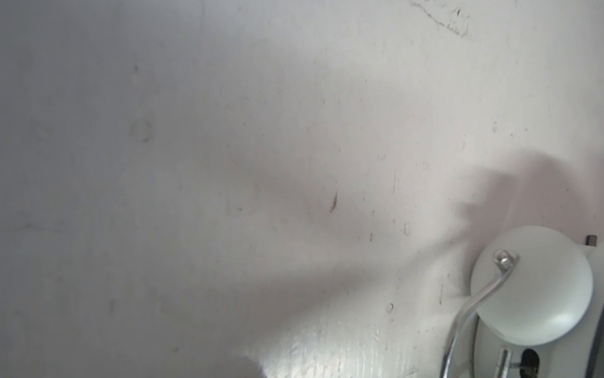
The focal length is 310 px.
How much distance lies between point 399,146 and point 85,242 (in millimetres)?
100

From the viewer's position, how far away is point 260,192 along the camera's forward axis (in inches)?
3.87

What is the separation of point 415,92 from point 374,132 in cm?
2.7

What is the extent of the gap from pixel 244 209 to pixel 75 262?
3.9 cm

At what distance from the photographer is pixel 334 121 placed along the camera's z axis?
10.8 centimetres

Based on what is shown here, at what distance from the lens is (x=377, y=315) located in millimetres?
120

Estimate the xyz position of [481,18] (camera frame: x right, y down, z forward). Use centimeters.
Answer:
(8.5, -7.6, 13.9)

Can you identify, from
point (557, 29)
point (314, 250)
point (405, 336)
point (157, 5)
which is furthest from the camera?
point (557, 29)

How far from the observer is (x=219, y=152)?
0.093 meters

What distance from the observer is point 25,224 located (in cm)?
7.8

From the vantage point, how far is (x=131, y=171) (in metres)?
0.085

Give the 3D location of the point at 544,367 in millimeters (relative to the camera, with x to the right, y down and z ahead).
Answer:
(98, 68, 108)

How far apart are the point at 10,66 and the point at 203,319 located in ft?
0.219

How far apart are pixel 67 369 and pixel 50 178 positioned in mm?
40

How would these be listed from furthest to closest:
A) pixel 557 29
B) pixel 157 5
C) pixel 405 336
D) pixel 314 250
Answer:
pixel 557 29, pixel 405 336, pixel 314 250, pixel 157 5

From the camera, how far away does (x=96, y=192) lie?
82 mm

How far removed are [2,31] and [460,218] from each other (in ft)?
0.503

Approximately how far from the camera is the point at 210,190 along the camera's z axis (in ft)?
0.303

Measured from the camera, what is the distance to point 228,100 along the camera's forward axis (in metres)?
0.094

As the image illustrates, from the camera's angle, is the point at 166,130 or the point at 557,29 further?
the point at 557,29

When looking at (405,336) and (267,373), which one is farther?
(405,336)

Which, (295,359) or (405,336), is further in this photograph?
(405,336)

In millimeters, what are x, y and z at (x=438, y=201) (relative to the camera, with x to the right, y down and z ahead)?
(62, 5, 132)
